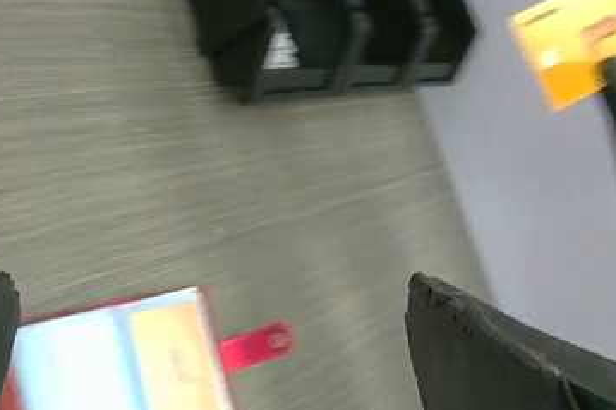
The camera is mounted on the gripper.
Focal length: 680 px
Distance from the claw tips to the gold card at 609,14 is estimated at 31.1cm.
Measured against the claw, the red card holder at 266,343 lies right.
